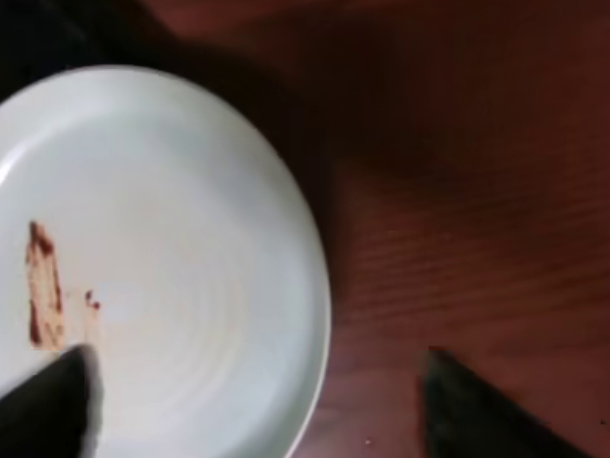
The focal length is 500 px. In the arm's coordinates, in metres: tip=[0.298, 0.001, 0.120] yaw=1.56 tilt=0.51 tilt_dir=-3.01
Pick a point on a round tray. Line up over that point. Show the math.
Round tray: at (57, 28)
Going straight down, the gripper lands at: (275, 313)
Gap right in the picture: about -0.105 m
Gap up in the picture: about 0.132 m
Picture right, in the arm's axes = (cos(yaw), sin(yaw)) = (cos(1.56), sin(1.56)) = (0.011, 1.000)
Picture up, in the arm's axes = (-sin(yaw), cos(yaw)) = (-1.000, 0.011)
Move = gap right * picture right + gap up * picture up = -0.105 * (0.011, 1.000) + 0.132 * (-1.000, 0.011) = (-0.133, -0.104) m
Target = tip + move = (0.298, 0.001) + (-0.133, -0.104) = (0.165, -0.103) m
Length of the move = sqrt((-0.133)^2 + (-0.104)^2) = 0.169 m
Lined up before moving (within 0.02 m)? 0.169 >= 0.02, so no
